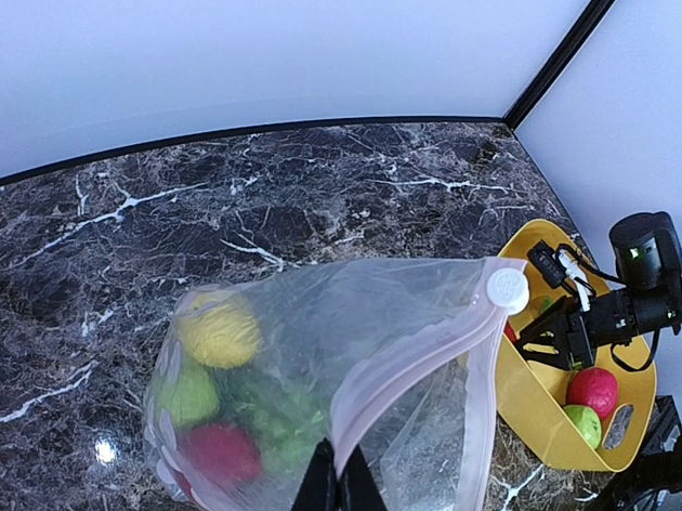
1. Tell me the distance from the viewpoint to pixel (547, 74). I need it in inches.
25.9 in
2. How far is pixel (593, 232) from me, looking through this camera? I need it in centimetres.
67.5 cm
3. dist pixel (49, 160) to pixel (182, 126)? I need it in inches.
8.4 in
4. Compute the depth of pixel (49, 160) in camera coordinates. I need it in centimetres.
41.2 cm
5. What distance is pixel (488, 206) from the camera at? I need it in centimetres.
58.7 cm
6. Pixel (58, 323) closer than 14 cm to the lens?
no
